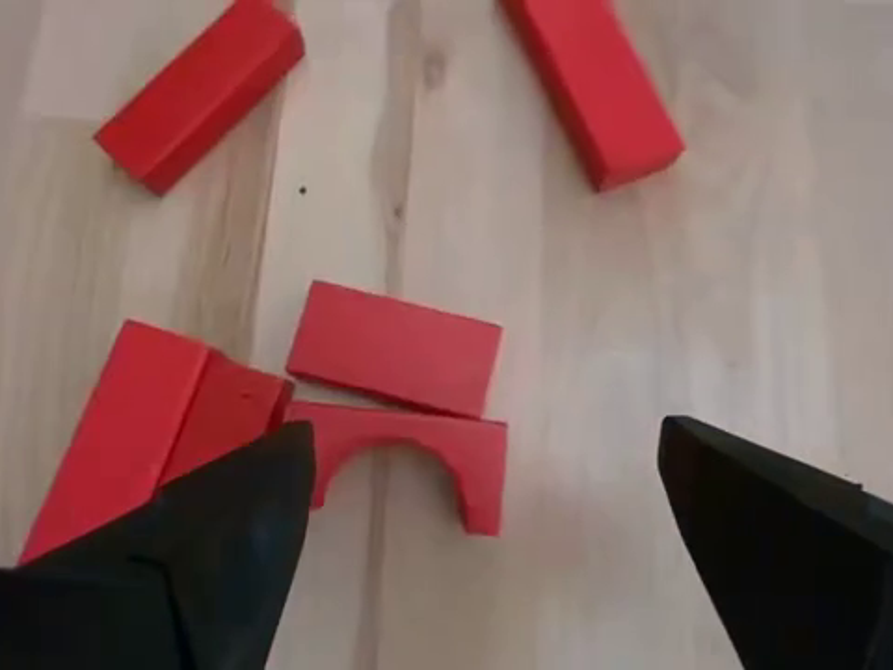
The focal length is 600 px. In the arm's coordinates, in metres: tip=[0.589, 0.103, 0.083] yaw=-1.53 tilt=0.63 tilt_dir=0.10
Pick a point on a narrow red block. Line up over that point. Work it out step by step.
Narrow red block: at (467, 443)
Where the gripper would land: (480, 460)
Error right in the picture ≈ -0.003 m
Error up in the picture ≈ 0.004 m
Picture right, in the arm's axes = (cos(yaw), sin(yaw)) = (cos(-1.53), sin(-1.53)) = (0.041, -0.999)
Picture up, in the arm's axes = (-sin(yaw), cos(yaw)) = (0.999, 0.041)
Move = error right × picture right + error up × picture up = -0.003 × (0.041, -0.999) + 0.004 × (0.999, 0.041) = (0.004, 0.003) m
Target = tip + move = (0.589, 0.103) + (0.004, 0.003) = (0.593, 0.106) m
Distance to move = √(0.004² + 0.003²) = 0.005 m
Lined up before moving (within 0.02 m)? 0.005 < 0.02, so yes
